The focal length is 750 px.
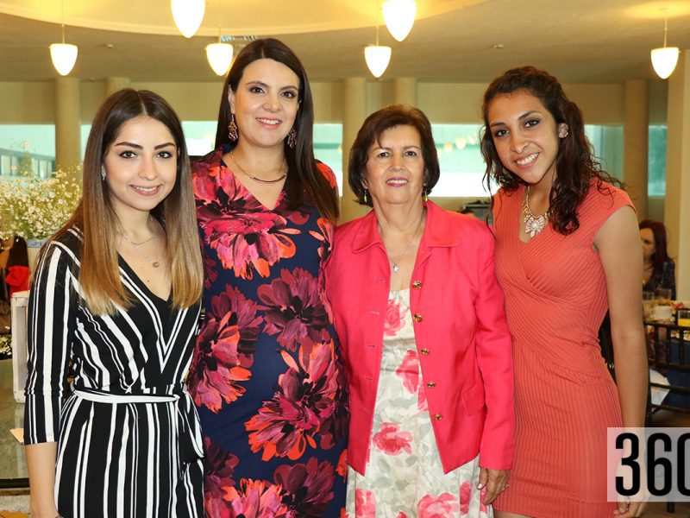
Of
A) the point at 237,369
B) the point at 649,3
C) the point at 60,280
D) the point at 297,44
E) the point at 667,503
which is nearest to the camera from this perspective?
the point at 60,280

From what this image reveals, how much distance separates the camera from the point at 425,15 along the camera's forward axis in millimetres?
7789

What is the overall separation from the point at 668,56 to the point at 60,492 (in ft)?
24.6

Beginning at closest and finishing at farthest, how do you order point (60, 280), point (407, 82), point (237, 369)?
point (60, 280)
point (237, 369)
point (407, 82)

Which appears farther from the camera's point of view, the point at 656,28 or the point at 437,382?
the point at 656,28

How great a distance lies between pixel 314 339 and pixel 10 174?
42.0 feet

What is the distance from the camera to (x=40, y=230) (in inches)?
134

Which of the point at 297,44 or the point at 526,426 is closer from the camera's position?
the point at 526,426

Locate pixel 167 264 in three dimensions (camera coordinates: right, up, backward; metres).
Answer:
(-0.48, -0.02, -2.06)

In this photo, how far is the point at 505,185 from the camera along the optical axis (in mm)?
2586

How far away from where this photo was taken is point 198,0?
19.7 feet

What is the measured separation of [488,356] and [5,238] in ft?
7.78

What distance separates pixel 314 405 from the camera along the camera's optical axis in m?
2.28

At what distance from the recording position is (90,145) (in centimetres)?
194

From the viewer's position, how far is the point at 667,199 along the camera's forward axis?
9.97 metres

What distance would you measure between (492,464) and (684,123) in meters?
8.62

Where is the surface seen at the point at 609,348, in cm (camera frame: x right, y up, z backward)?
(83, -28, -238)

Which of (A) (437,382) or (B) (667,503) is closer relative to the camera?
(A) (437,382)

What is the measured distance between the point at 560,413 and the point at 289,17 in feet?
23.7

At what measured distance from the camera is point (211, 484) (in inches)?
86.3

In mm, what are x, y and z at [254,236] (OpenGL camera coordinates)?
(-272, 66, -2254)

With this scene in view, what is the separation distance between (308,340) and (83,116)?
39.4 ft

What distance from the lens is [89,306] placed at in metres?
1.82
